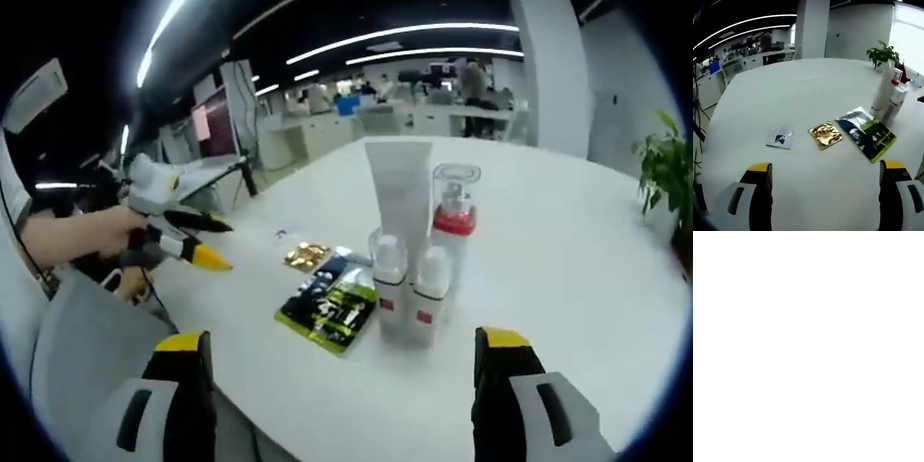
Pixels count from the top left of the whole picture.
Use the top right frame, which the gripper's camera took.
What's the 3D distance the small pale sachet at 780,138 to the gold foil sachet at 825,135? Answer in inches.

Roughly 4.2 in in a straight line.

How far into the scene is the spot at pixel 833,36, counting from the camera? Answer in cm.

262.5 cm from the camera.

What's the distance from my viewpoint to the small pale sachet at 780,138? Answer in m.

The camera is 0.232 m from the small pale sachet at 780,138.

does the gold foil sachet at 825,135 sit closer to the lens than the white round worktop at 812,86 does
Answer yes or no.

yes

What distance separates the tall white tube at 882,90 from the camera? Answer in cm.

21.1 cm, roughly.

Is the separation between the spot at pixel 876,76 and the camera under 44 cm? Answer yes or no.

no

